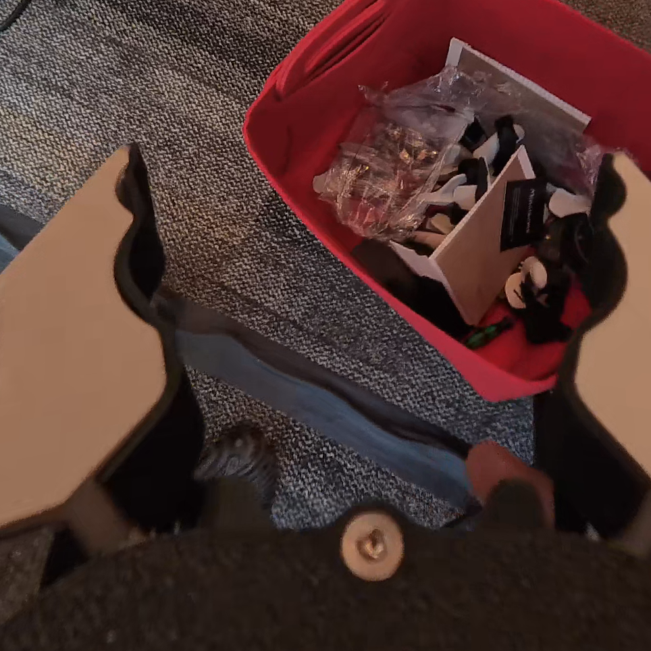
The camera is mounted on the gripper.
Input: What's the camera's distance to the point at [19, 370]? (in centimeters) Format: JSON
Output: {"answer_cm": 8.1}
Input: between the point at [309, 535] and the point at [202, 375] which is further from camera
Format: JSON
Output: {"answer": "point at [202, 375]"}
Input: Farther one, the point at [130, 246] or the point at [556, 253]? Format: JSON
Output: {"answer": "point at [556, 253]"}
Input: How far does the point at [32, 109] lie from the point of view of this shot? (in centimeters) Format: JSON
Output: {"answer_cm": 80.7}
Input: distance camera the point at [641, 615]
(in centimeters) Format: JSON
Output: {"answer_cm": 5.3}
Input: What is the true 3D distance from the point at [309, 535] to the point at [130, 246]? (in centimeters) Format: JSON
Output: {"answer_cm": 6.1}
